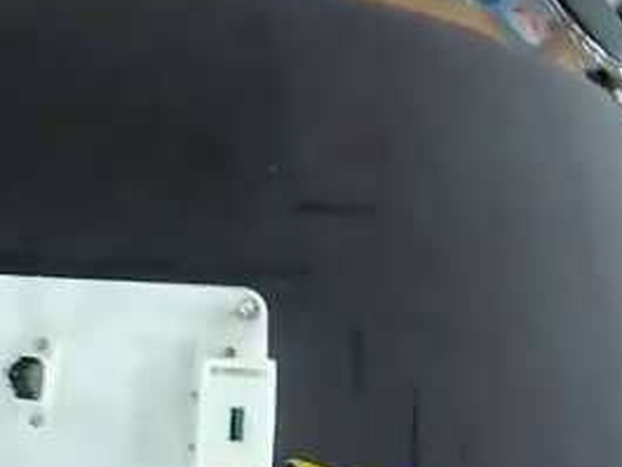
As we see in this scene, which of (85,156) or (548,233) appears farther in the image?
(548,233)

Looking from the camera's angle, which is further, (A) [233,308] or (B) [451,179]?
(B) [451,179]

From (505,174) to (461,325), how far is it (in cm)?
11.6

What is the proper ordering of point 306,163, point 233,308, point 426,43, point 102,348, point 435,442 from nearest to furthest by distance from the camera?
point 102,348
point 233,308
point 435,442
point 306,163
point 426,43

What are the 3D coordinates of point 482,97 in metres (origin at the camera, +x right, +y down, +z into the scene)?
(0.132, -0.098, 0.342)

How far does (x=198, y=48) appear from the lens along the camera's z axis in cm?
27.0

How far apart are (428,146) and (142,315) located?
0.198 m

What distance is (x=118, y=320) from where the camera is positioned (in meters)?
0.191

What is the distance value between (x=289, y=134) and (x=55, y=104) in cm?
12.4

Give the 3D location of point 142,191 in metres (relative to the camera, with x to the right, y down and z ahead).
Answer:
(-0.078, -0.021, 0.224)

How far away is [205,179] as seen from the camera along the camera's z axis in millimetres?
237

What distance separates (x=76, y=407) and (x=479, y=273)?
225 mm

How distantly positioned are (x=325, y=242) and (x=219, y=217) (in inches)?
2.11

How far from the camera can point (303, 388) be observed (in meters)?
0.217

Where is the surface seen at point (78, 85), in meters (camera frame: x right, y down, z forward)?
(-0.116, -0.082, 0.235)

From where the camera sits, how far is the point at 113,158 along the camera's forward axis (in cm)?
22.5

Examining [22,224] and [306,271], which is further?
[306,271]

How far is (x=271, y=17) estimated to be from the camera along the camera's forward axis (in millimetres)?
299

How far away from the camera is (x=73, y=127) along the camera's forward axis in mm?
224

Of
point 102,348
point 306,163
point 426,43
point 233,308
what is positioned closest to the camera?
point 102,348

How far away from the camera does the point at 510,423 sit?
25.4cm

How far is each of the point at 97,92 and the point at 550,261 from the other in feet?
0.966

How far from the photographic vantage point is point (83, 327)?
0.605 feet
